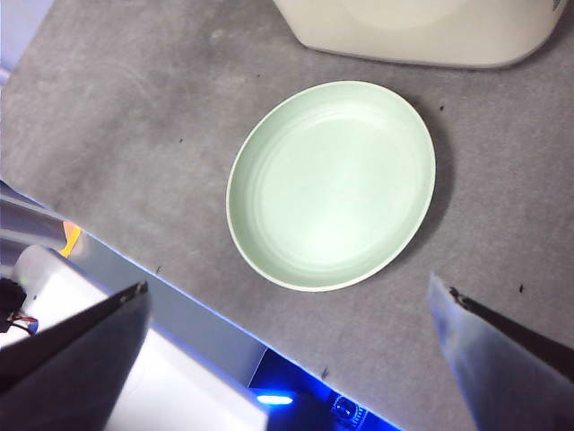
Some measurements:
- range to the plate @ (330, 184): 38.0 cm.
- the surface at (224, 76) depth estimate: 49.5 cm.
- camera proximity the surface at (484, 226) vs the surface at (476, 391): The surface at (476, 391).
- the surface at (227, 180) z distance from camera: 44.1 cm.
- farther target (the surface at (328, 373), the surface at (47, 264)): The surface at (47, 264).
